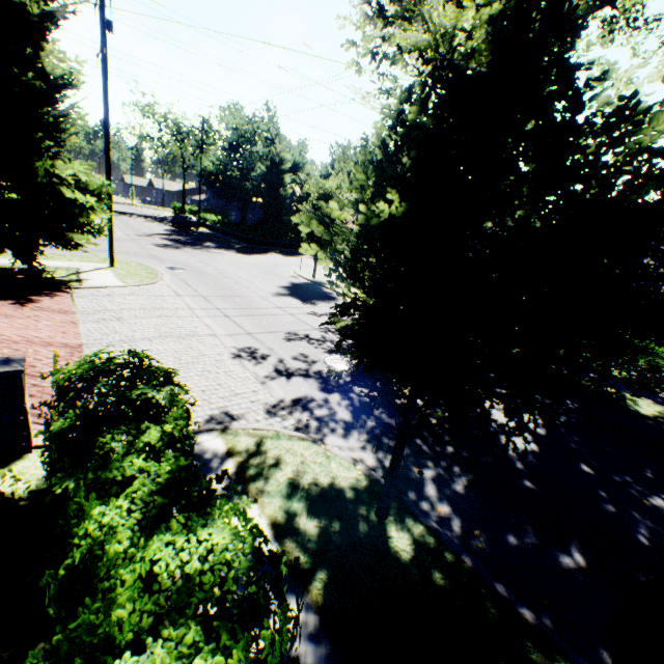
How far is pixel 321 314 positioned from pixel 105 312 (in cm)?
781

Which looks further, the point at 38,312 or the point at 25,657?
the point at 38,312

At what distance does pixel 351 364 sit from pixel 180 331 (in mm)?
5200

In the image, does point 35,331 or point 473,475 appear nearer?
point 473,475

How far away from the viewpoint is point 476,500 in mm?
5488

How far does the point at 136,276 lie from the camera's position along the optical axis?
1501 cm

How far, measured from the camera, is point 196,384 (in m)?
7.28

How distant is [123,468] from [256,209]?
2172 inches

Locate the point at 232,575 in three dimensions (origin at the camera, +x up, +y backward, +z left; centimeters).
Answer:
(-152, -207, 62)

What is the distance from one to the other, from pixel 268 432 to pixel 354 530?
7.73 ft

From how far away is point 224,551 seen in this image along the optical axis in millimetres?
2170

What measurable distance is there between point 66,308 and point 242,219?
117ft

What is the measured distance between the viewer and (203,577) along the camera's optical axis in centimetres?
205

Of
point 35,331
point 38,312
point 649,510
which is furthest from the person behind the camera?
point 38,312

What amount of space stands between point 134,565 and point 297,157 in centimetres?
4450

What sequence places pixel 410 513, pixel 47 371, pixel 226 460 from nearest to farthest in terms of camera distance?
pixel 410 513 → pixel 226 460 → pixel 47 371

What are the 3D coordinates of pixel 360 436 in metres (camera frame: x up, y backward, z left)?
(-2.06, -6.57, -0.56)

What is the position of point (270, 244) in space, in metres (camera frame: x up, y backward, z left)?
(9.74, -36.88, 6.86)

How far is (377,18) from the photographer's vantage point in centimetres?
292

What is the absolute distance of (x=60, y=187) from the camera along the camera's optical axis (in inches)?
454

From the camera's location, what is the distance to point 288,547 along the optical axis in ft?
13.3

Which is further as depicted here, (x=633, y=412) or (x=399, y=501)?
(x=633, y=412)

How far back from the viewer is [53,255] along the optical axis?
16047 mm
